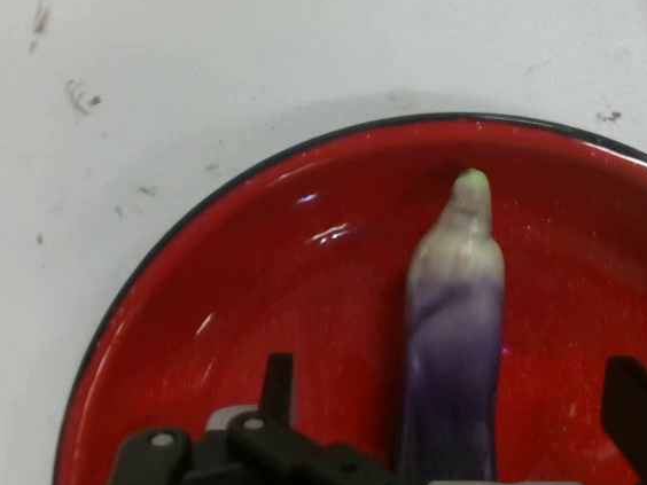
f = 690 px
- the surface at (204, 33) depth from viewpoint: 26.6 cm
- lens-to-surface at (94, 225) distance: 26.9 cm
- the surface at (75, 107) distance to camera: 27.4 cm
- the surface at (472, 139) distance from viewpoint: 20.8 cm
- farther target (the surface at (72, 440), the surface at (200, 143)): The surface at (200, 143)
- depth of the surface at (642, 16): 23.5 cm
